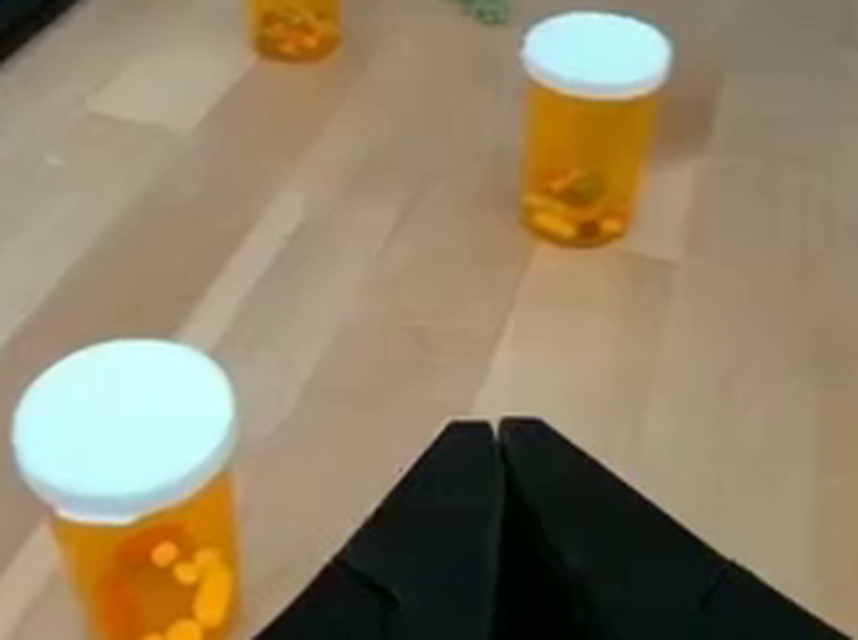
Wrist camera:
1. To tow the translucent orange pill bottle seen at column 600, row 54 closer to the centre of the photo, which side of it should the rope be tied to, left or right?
left
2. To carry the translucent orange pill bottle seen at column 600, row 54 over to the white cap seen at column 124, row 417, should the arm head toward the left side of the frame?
yes
